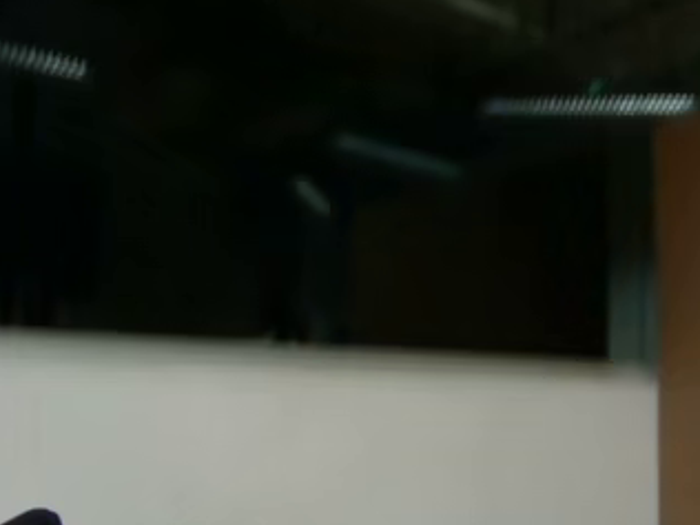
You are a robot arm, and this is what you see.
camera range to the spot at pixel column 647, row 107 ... 113.2 centimetres
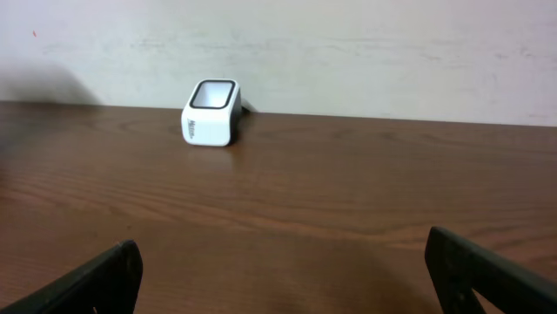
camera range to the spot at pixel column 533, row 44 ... 46.4 centimetres
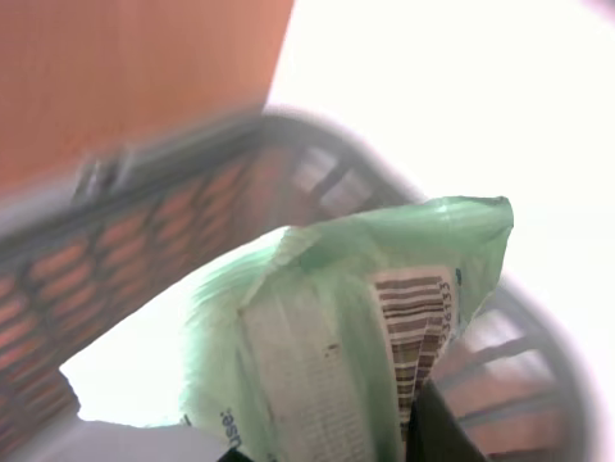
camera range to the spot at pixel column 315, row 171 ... 34.2 centimetres
